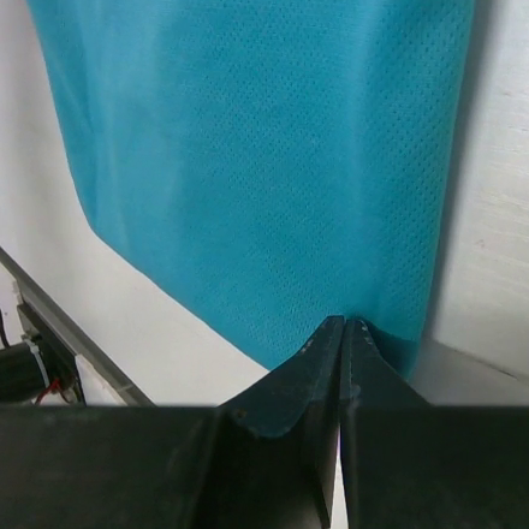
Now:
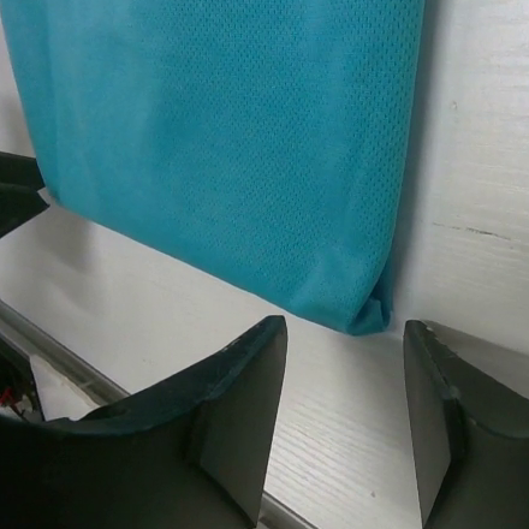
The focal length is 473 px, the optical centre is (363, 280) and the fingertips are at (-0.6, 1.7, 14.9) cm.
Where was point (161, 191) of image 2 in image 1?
[186, 260]
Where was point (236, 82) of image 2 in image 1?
[258, 176]
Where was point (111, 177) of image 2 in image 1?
[141, 231]
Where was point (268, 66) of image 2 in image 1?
[292, 167]
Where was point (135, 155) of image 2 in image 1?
[162, 220]
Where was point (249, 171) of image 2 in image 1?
[273, 264]
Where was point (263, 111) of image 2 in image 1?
[286, 208]
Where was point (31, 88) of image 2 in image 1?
[71, 127]
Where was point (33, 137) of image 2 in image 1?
[73, 173]
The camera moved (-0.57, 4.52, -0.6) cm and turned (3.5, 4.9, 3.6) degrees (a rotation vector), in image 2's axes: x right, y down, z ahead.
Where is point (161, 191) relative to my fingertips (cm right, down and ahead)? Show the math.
Match in image 1: (186, 260)
Lens distortion: small
Corrected for the turn = (186, 260) rotated by (-3.5, -4.9, -3.6) degrees = (138, 302)
Disparity in y = 302 - 191 = 111 px
Pixels from centre = 302 - 280 = 22 px
Depth = (focal length * move down - pixels from centre * move ahead) / disparity = (473 * 4.52 - 22 * (-0.6)) / 111 = (2137.96 - (-13.2)) / 111 = 2151.16 / 111 = 19.4 cm
Right of the camera = (x - centre x) * depth / focal length = (161 - 363) * 19.4 / 473 = -8.3 cm
Down from the camera = (y - centre y) * depth / focal length = (191 - 280) * 19.4 / 473 = -3.7 cm
Offset = (right, down, depth) - fingertips = (-8.3, -3.7, 19.4) - (-0.6, 1.7, 14.9) = (-7.7, -5.4, 4.5) cm
Between the fingers? no
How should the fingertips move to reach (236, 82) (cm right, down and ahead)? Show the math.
Match in image 1: (258, 176)
Lens distortion: small
Corrected for the turn = (258, 176) rotated by (-3.5, -4.9, -3.6) degrees = (211, 212)
Disparity in y = 212 - 82 = 130 px
Pixels from centre = 212 - 280 = -68 px
Depth = (focal length * move down - pixels from centre * move ahead) / disparity = (473 * 4.52 - (-68) * (-0.6)) / 130 = (2137.96 - 40.8) / 130 = 2097.16 / 130 = 16.1 cm
Right of the camera = (x - centre x) * depth / focal length = (236 - 363) * 16.1 / 473 = -4.3 cm
Down from the camera = (y - centre y) * depth / focal length = (82 - 280) * 16.1 / 473 = -6.7 cm
Offset = (right, down, depth) - fingertips = (-4.3, -6.7, 16.1) - (-0.6, 1.7, 14.9) = (-3.7, -8.4, 1.2) cm
Between the fingers? no
